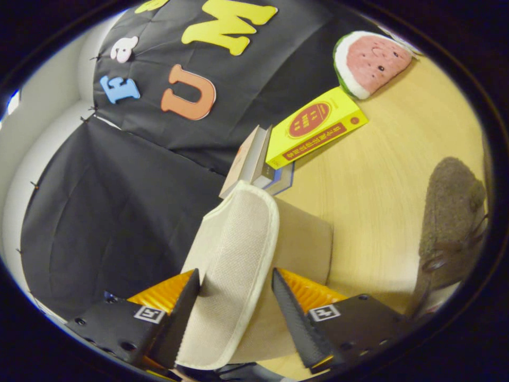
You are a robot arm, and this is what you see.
How far is the storage box at pixel (235, 250) from where the picture was taken? Tell me briefly.
The camera is 0.130 m from the storage box at pixel (235, 250).
How far is pixel (101, 139) to the wooden table at pixel (373, 180)? Tell me briefly.
I get 1.448 m.
Depth to the wooden table at pixel (373, 180), please. Tell me briefly.
0.208 m, roughly.
depth from camera for pixel (201, 211)
Tell me briefly.
Maybe 0.978 m.
What's nearer the camera in this picture, pixel (180, 301) or pixel (278, 168)? Tell me briefly.
Pixel (180, 301) is closest.
At what distance from the camera does pixel (101, 139) appear? Tell me briefly.
The camera is 0.790 m from pixel (101, 139).
Find the real distance, not the image one, between the storage box at pixel (235, 250) and the black booth cloth at pixel (120, 213). Tell me briefly.
Roughly 1.004 m.
Would you say the black booth cloth at pixel (120, 213) sits under 0.4 m away from the camera? (Y/N)
N
